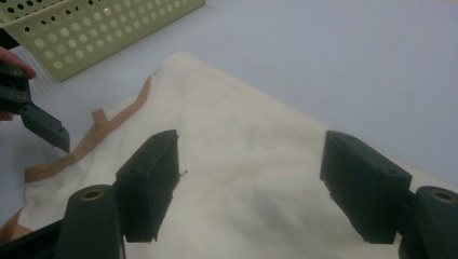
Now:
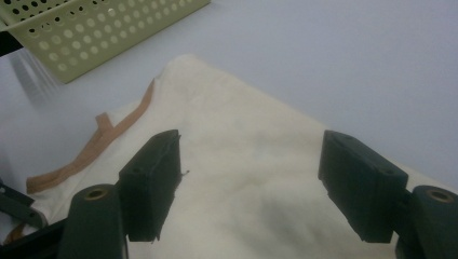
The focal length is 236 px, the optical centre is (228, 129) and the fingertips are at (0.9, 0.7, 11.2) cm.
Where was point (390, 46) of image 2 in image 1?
[382, 47]
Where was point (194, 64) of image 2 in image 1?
[189, 61]
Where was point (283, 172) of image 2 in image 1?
[275, 163]
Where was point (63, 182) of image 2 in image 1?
[60, 172]
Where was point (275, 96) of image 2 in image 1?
[269, 93]
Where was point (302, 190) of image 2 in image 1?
[293, 180]
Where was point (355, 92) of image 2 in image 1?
[348, 90]
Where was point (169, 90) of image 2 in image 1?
[164, 86]
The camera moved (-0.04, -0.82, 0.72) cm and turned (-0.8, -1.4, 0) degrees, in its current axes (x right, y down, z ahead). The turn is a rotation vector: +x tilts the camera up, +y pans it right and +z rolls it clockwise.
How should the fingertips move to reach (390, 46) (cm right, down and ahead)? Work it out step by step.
In image 1: (382, 47)
Lens distortion: small
Without the rotation = (382, 47) rotated by (0.8, 1.4, 0) degrees = (391, 42)
Shift in y = 42 − 46 = -4 px, too small to triangulate
Estimated depth ≈ 24.4 cm
Right of the camera ≈ 16.9 cm
Down from the camera ≈ -8.7 cm
Offset = (right, down, depth) − fingertips = (16.9, -8.7, 24.4) − (0.9, 0.7, 11.2) = (16.0, -9.4, 13.2) cm
Between the fingers? no
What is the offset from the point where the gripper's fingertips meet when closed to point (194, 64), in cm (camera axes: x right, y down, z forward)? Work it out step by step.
In image 1: (189, 61)
Lens distortion: small
Without the rotation = (189, 61) rotated by (0.8, 1.4, 0) degrees = (195, 58)
Shift in y = 58 − 64 = -6 px, too small to triangulate
Estimated depth ≈ 27.9 cm
Right of the camera = (x − centre x) × depth ÷ focal length = (194 − 228) × 27.9 ÷ 236 = -4.0 cm
Down from the camera = (y − centre y) × depth ÷ focal length = (64 − 129) × 27.9 ÷ 236 = -7.7 cm
Offset = (right, down, depth) − fingertips = (-4.0, -7.7, 27.9) − (0.9, 0.7, 11.2) = (-4.9, -8.4, 16.7) cm
Between the fingers? no
